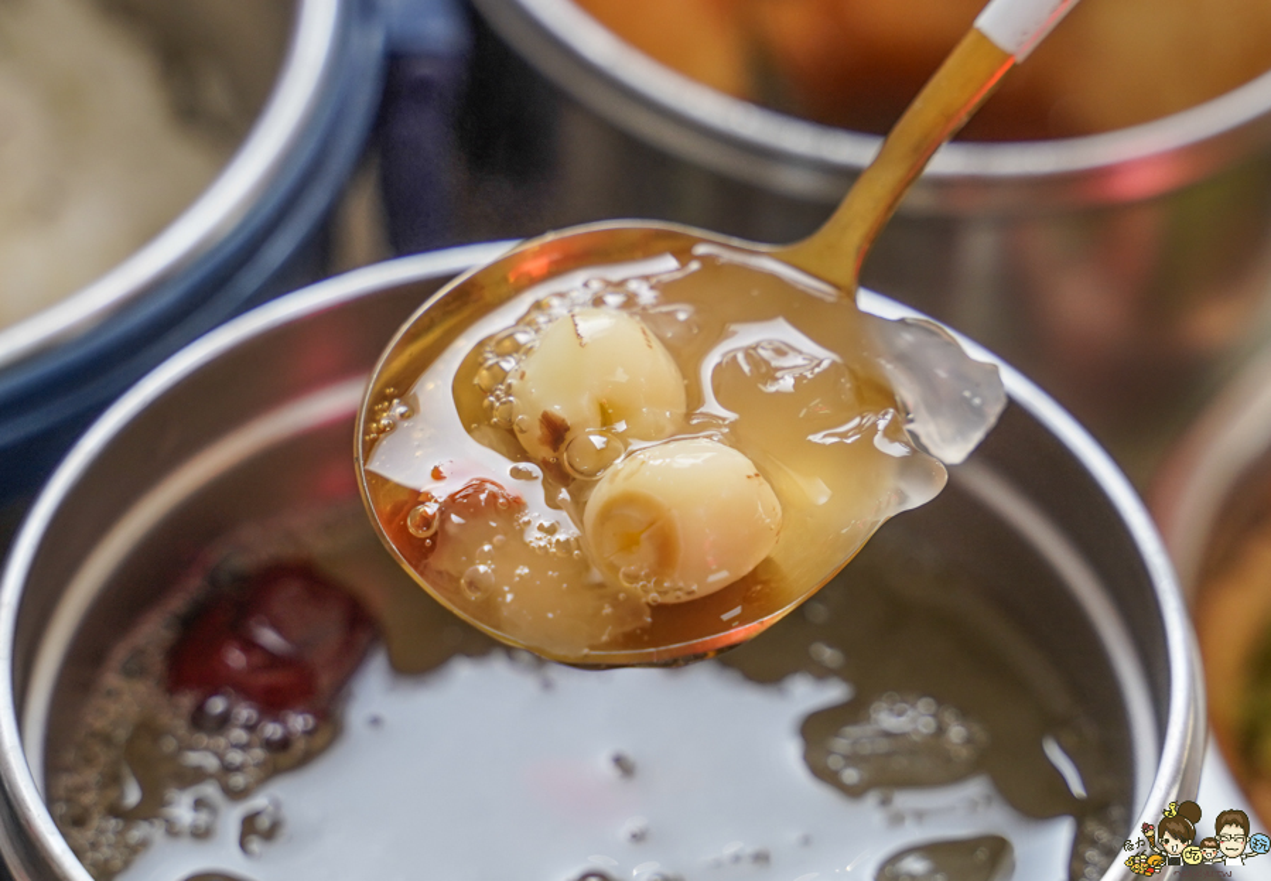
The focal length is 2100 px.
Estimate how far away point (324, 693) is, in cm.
23.0
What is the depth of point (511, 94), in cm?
27.8
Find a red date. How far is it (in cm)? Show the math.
Location: (274, 641)
Edges: (168, 662), (372, 622)
Apparent size = √((372 − 168)² + (662 − 622)²) = 208 px
Physical size ≈ 2.3 cm
Depth = focal length × physical size ÷ apparent size = 2100 × 2.3 ÷ 208 = 23.2 cm
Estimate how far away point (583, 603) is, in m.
0.202
